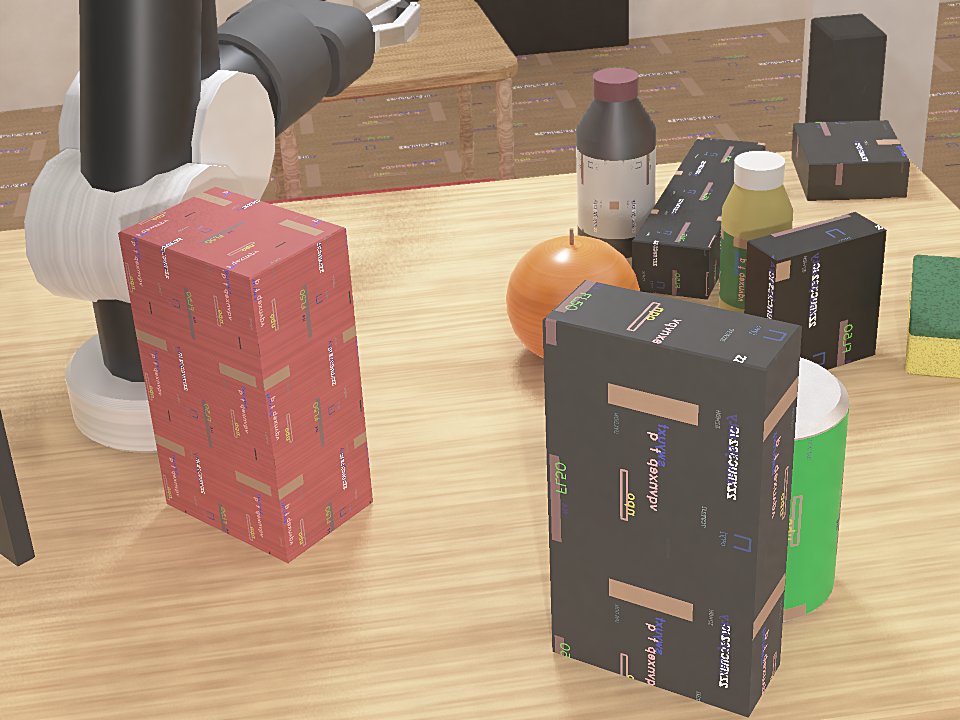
depth from camera for the bottle near <615, 161>
103.5 centimeters.
depth from camera for the box near <251, 367>
73.8 centimeters.
depth from camera for the surface at <739, 478>
62.2 centimeters.
depth from camera for the surface at <77, 210>
84.0 centimeters.
depth from camera for the surface at <930, 271>
96.3 centimeters.
depth from camera for the surface at <834, 562>
73.7 centimeters.
Estimate the real-world distance between the box near <251, 367> and the bottle near <615, 161>.
38.1 centimeters.
